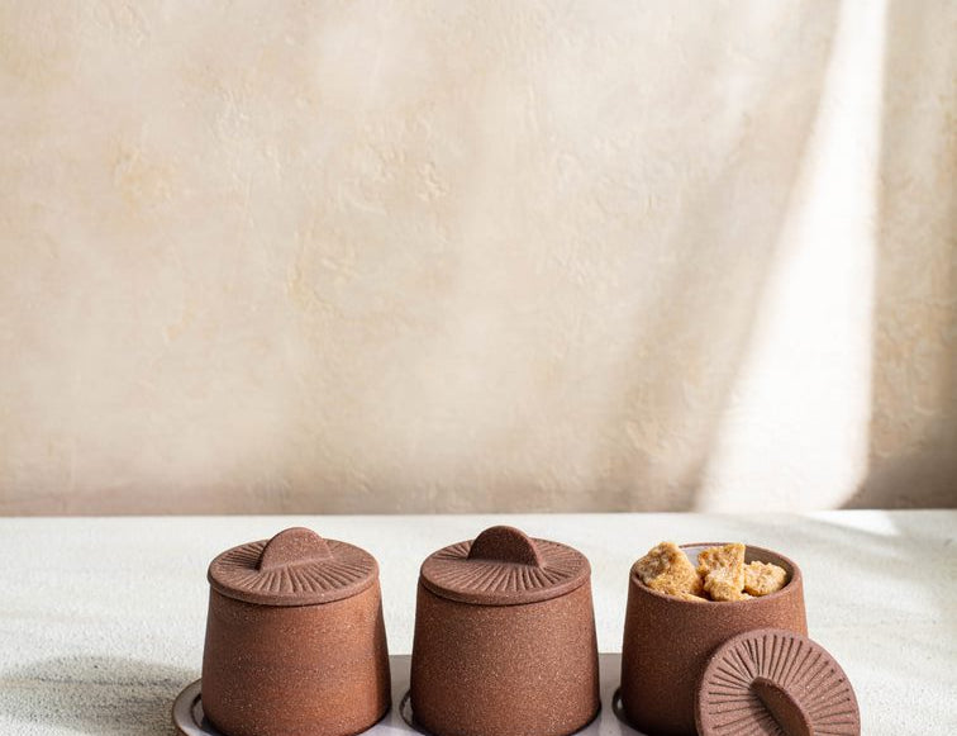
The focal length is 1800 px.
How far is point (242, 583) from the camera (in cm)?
81.4
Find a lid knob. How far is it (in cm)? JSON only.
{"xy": [505, 546], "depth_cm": 83.7}
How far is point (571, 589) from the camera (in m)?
0.818
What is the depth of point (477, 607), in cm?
80.5
